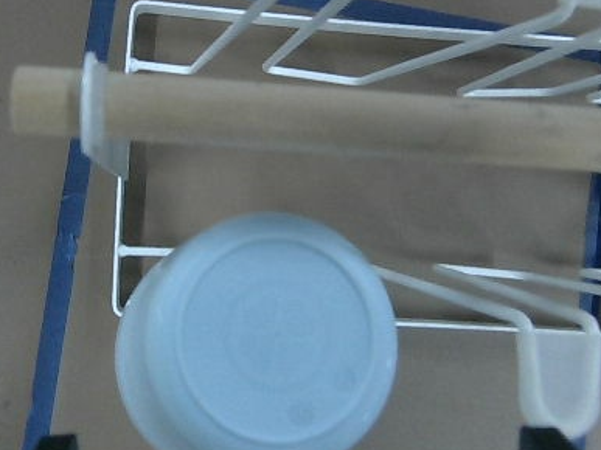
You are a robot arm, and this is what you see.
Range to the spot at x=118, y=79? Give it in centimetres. Roughly 13.4 cm.
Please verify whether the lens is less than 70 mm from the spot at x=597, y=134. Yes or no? No
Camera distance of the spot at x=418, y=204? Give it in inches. About 12.7 in from the camera.
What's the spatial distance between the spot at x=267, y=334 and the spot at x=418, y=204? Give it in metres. Approximately 0.179 m.
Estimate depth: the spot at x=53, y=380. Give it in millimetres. It's 299 mm away.
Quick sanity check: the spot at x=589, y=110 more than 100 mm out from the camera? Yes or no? Yes
